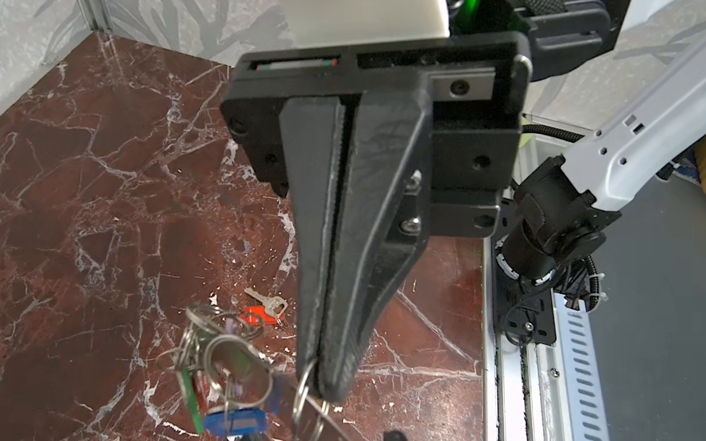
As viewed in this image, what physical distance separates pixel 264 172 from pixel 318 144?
0.06 meters

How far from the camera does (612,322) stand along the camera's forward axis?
499 millimetres

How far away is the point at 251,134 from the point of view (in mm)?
141

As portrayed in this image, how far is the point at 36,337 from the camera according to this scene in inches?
14.47

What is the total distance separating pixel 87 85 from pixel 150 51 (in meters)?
0.12

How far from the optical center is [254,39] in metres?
0.71

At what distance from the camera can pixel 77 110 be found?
55.2 centimetres

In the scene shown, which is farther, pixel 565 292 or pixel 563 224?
pixel 565 292

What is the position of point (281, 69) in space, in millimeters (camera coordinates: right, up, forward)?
(-26, 49, 135)

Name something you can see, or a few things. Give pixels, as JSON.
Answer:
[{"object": "green-tagged key", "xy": [189, 389]}, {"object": "blue-tagged key", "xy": [236, 420]}]

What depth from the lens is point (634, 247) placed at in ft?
1.90

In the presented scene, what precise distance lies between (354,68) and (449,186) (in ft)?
0.18

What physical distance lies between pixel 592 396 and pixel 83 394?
527 millimetres

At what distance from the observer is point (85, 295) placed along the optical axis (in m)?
0.40

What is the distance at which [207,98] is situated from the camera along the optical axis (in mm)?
615

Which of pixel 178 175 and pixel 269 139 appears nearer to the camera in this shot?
pixel 269 139

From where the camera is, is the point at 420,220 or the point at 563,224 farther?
the point at 563,224

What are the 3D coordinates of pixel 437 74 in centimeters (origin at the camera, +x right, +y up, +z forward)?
(2.6, 4.4, 12.8)
